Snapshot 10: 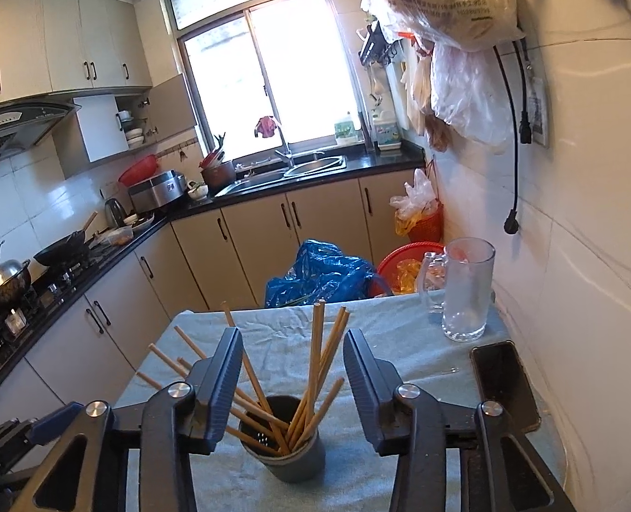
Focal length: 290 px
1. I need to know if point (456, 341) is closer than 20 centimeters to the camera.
No
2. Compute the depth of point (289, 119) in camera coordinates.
181.4 centimeters
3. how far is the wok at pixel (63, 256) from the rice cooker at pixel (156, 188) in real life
67.2 centimeters
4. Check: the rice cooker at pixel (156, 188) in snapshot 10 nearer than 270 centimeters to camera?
Yes
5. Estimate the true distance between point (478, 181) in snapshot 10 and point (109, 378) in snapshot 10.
153.9 centimeters
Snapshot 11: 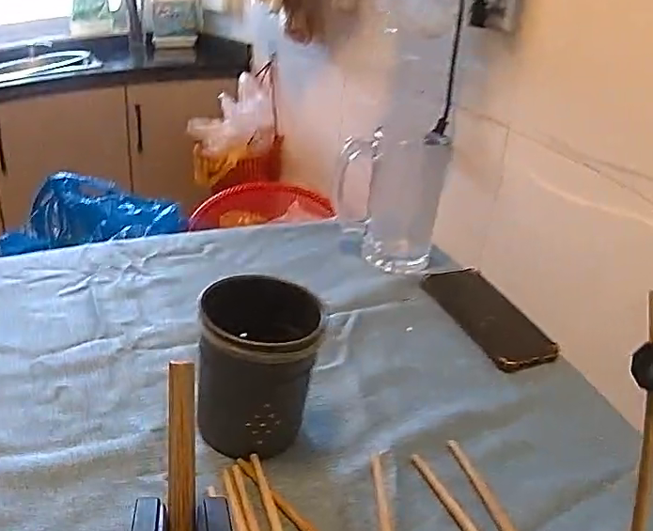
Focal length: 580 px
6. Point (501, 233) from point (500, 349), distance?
31.0 centimeters
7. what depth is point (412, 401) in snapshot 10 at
7.4 centimeters
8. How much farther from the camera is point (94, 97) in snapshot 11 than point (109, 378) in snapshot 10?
45.5 centimeters
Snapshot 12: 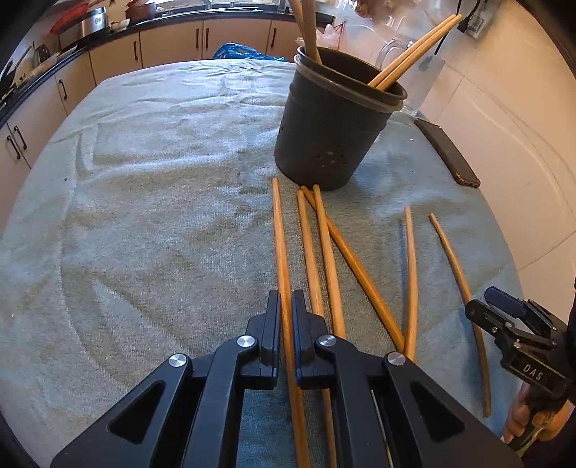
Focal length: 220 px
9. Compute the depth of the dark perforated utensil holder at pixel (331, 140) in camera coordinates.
13.7 centimeters
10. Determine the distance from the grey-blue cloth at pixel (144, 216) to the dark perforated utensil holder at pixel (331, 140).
14.4 centimeters
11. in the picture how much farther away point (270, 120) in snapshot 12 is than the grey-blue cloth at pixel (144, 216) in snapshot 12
8.3 centimeters
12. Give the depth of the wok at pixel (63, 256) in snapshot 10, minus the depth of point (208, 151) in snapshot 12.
78.3 centimeters
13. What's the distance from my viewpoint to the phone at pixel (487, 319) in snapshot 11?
57.7 centimeters
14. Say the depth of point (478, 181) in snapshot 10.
70.1 centimeters
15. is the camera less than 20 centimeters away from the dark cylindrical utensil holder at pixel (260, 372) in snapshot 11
No
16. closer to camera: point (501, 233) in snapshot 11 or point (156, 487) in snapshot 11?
Point (156, 487) in snapshot 11
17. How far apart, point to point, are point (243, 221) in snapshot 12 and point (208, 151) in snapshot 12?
8.2 centimeters
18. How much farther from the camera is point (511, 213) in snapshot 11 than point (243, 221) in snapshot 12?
62.2 centimeters
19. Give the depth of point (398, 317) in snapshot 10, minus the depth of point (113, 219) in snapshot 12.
37.5 centimeters
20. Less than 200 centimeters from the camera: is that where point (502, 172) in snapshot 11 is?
Yes
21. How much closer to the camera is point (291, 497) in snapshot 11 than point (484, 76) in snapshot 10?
6.3 centimeters
